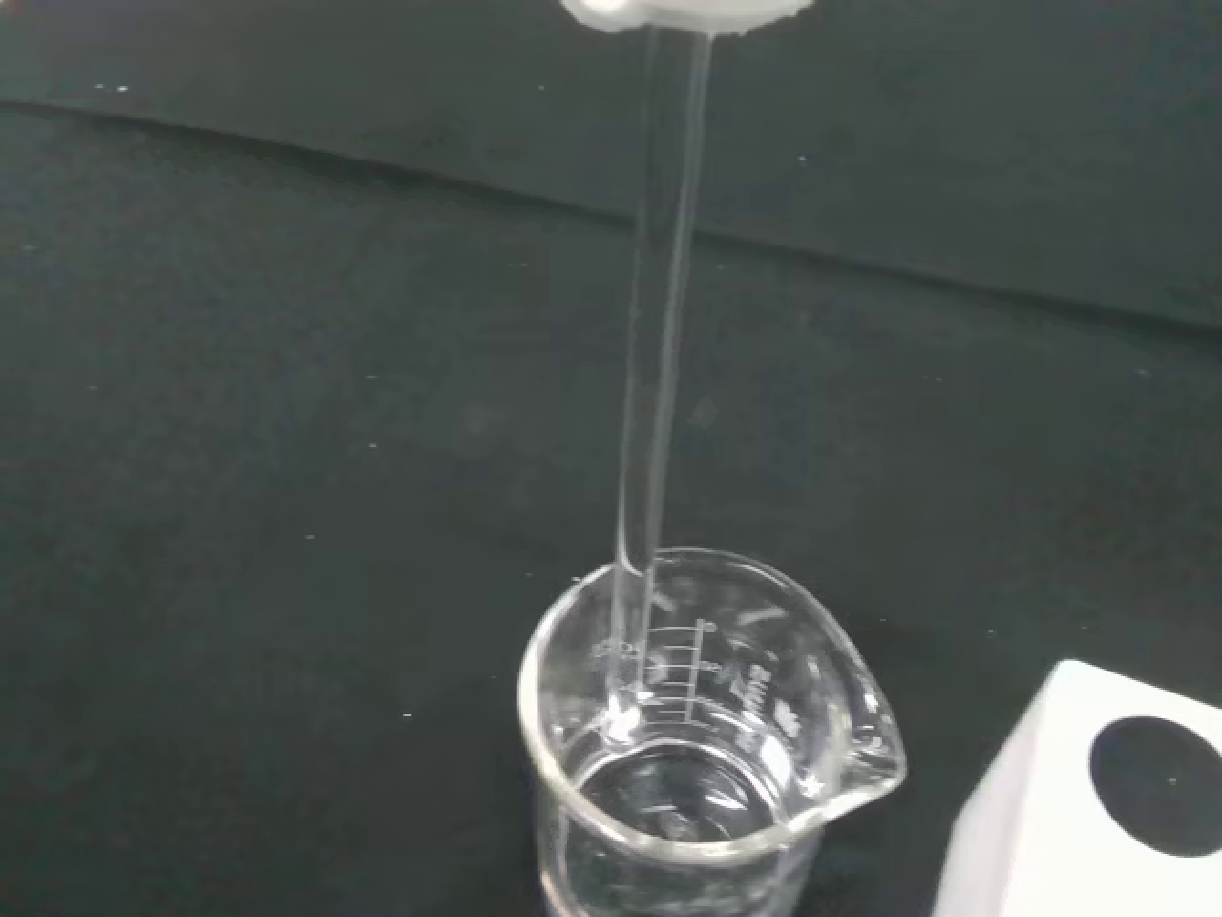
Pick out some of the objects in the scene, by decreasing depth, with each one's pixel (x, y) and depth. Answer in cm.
- clear glass beaker: [699, 768], 30.6 cm
- white box: [1104, 799], 23.1 cm

